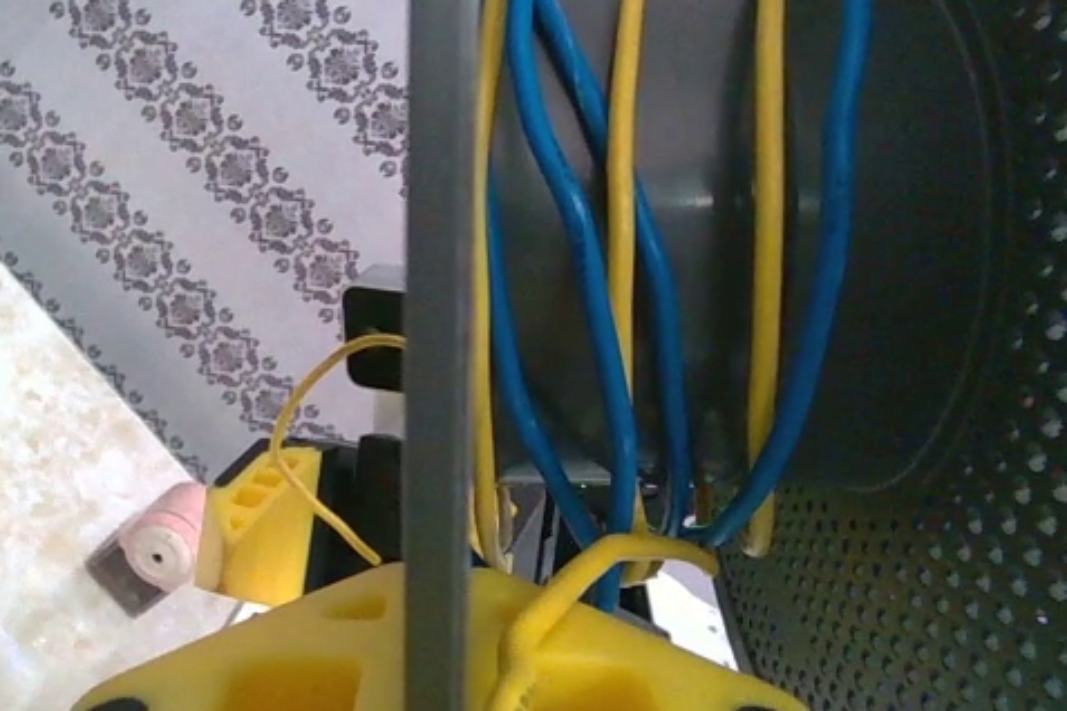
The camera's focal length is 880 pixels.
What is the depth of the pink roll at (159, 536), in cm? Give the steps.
Physical span: about 6.5 cm
Edge pixels: (152, 585), (166, 492)
Span in the image = sqrt((166 - 152)^2 + (585 - 492)^2) = 94 px
Distance from the camera = focal length * physical span / span in the image = 880 * 6.5 / 94 = 60.9 cm
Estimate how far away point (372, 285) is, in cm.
32.8
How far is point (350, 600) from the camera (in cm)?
8.2
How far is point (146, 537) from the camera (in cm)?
62.1
